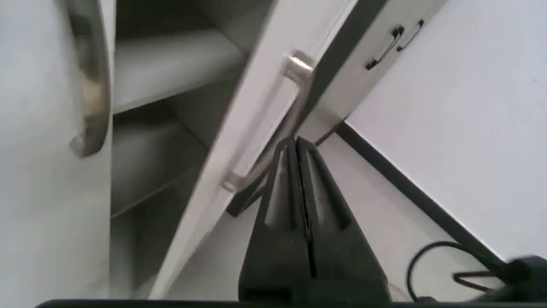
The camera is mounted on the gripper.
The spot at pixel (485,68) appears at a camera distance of 87.9 centimeters.
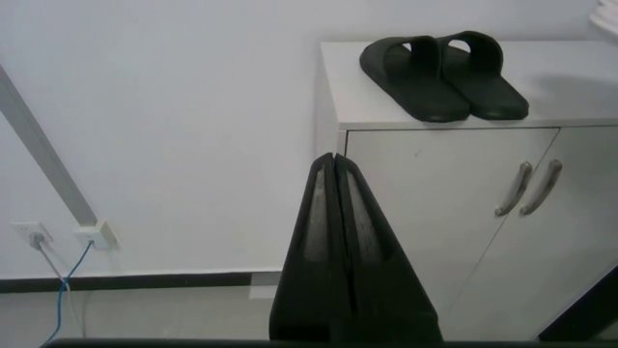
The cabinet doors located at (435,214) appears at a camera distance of 38.4 centimeters.
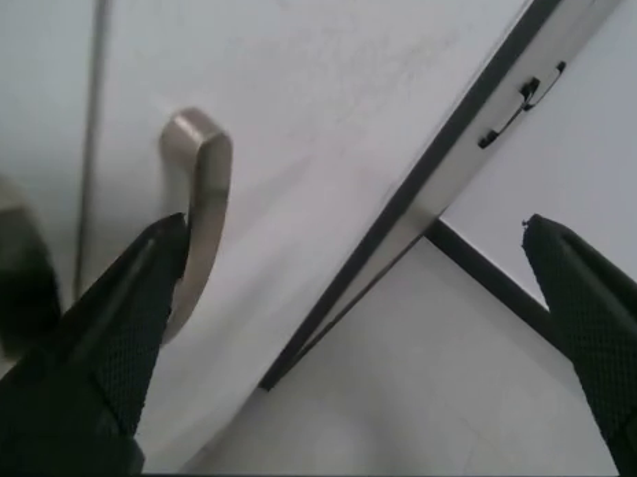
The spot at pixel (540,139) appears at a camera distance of 99.4 centimeters.
